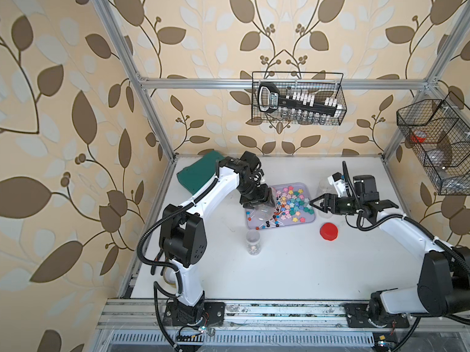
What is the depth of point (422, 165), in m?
0.767
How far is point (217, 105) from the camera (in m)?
1.030
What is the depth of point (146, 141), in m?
1.035
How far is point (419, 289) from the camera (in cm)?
47.9
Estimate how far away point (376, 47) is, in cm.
83.7
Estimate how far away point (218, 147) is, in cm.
122.3
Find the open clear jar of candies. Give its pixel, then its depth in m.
(253, 237), 0.846 m
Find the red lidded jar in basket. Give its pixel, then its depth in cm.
(420, 137), 82.3 cm
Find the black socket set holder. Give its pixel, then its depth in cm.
(302, 106), 84.6 cm
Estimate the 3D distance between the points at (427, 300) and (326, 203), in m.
0.364
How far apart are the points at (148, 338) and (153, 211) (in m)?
0.523
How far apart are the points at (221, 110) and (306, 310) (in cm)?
88.5
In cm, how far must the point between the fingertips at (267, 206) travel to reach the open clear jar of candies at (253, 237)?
12.7
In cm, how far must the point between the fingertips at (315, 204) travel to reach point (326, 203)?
9.7
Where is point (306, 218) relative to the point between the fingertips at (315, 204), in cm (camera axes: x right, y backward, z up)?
-1.2, -12.7, -7.6
